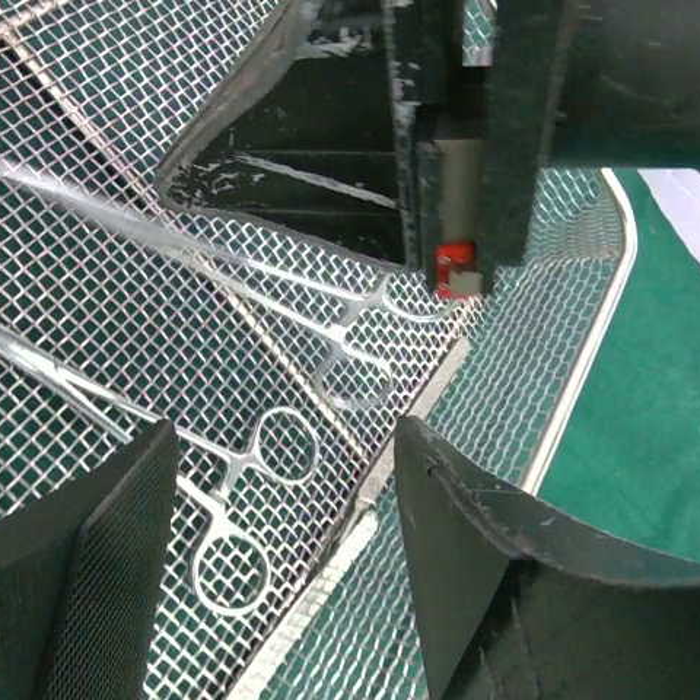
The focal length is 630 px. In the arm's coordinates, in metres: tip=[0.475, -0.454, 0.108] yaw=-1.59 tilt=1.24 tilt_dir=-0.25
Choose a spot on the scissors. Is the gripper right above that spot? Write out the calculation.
Scissors: at (127, 225)
Where the gripper would land: (158, 463)
Offset right in the image ≈ -0.019 m
Offset up in the image ≈ 0.081 m
Image right, in the arm's axes = (cos(yaw), sin(yaw)) = (cos(-1.59), sin(-1.59)) = (-0.019, -1.000)
Image up, in the arm's axes = (-sin(yaw), cos(yaw)) = (1.000, -0.019)
Move = offset right * image right + offset up * image up = -0.019 * (-0.019, -1.000) + 0.081 * (1.000, -0.019) = (0.081, 0.017) m
Goal = tip + move = (0.475, -0.454) + (0.081, 0.017) = (0.556, -0.437) m
Length of the move = sqrt(0.081^2 + 0.017^2) = 0.083 m
Lined up (within 0.02 m)? 0.083 >= 0.02, so no
